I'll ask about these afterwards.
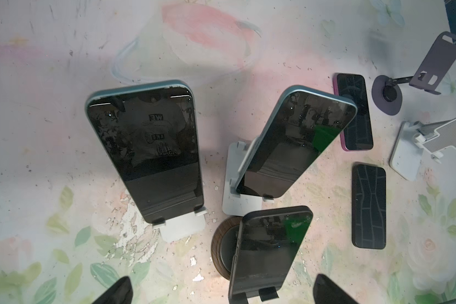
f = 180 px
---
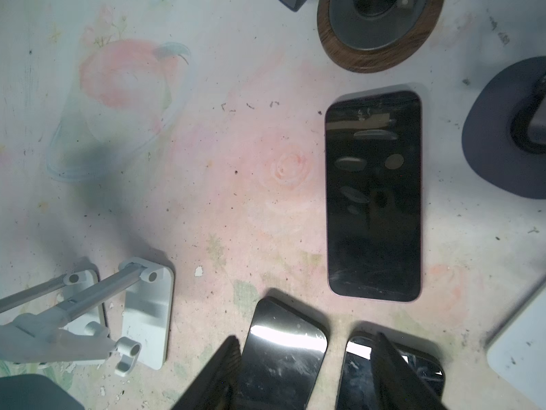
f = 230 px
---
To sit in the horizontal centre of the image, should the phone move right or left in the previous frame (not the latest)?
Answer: Right.
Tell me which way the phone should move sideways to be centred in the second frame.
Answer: Left.
